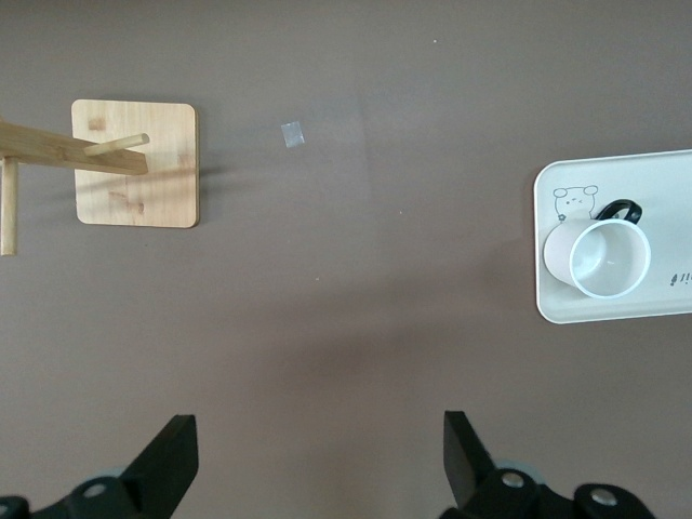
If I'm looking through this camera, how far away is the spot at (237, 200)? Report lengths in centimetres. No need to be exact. The depth is 56 cm.
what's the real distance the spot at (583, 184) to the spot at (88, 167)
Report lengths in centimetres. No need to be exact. About 60 cm.
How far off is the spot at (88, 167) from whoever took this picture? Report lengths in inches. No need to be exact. Approximately 17 in.
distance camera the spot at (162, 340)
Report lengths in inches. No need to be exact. 23 in from the camera.
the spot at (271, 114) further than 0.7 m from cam Nope
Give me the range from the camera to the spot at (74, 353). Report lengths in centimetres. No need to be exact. Around 60 cm.
